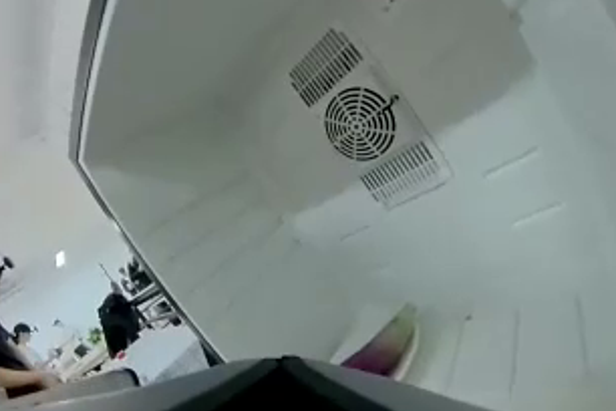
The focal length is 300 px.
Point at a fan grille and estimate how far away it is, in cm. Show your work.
Pixel: (357, 113)
Edge pixels: (360, 87), (360, 160)
Size in the image = 160 − 87 = 73 px
Physical size ≈ 8.1 cm
Depth = focal length × physical size ÷ size in the image = 300 × 8.1 ÷ 73 = 33.3 cm
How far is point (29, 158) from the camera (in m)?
3.197
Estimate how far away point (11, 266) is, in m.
3.103
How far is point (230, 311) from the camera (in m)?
0.350
